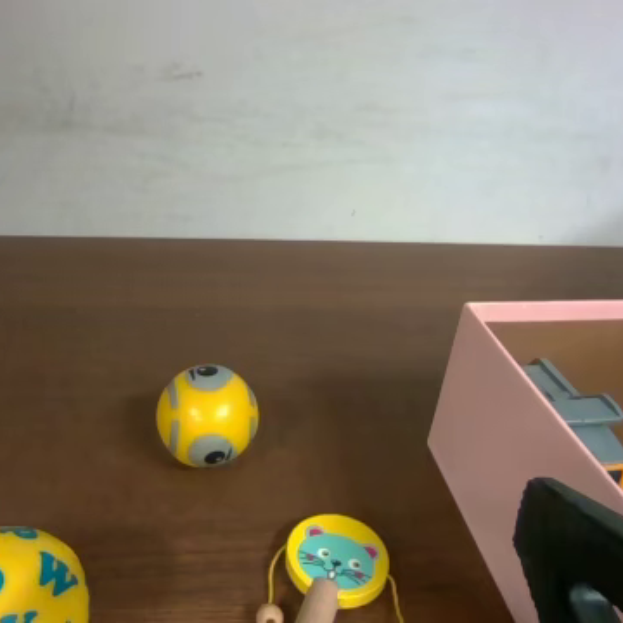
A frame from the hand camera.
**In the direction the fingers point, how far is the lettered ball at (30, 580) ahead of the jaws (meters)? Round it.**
0.07 meters

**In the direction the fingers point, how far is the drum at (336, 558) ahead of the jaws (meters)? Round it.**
0.12 meters

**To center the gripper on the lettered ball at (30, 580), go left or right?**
Left

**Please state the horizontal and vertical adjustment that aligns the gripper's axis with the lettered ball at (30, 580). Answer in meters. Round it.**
Left 0.08 meters; down 0.11 meters

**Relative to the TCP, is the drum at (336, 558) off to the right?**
Yes

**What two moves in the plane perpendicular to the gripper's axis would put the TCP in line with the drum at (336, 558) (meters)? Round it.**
Right 0.04 meters; down 0.15 meters

